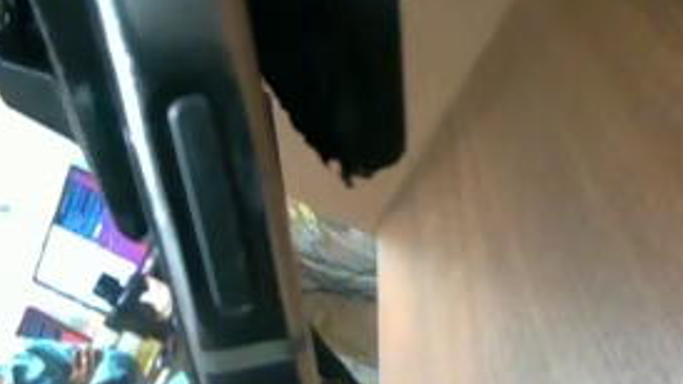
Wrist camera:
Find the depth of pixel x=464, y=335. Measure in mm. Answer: Close to 581 millimetres.
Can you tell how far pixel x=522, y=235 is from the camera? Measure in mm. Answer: 558 millimetres.
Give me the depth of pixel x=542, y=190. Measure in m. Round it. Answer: Roughly 0.56 metres from the viewpoint.
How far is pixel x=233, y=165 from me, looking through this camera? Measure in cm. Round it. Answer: Close to 6 centimetres.
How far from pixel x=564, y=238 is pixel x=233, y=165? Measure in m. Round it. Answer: About 0.47 metres.
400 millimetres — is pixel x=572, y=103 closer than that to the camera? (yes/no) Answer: no
